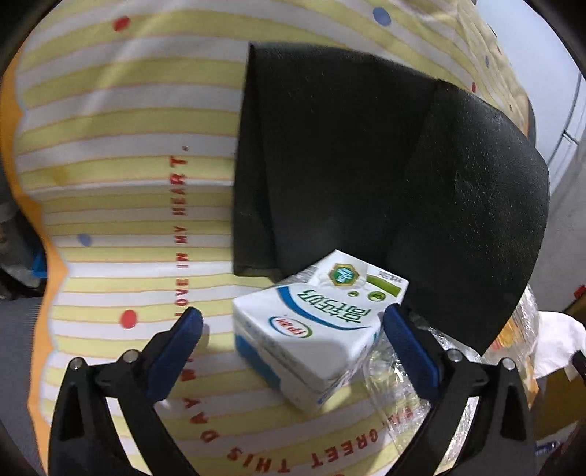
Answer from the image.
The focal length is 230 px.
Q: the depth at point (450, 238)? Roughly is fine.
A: approx. 110 millimeters
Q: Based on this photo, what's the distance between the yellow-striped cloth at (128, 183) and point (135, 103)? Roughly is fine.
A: approx. 48 millimeters
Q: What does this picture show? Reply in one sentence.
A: A black two-fingered gripper is closing around a small white, green and blue carton on a yellow-and-white striped cloth, with a black folded item and clear plastic nearby.
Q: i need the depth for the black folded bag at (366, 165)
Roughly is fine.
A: approx. 108 millimeters
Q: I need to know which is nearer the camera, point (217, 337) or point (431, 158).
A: point (431, 158)
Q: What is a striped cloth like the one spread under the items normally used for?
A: Covering a surface
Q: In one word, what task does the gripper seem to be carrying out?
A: Grasping
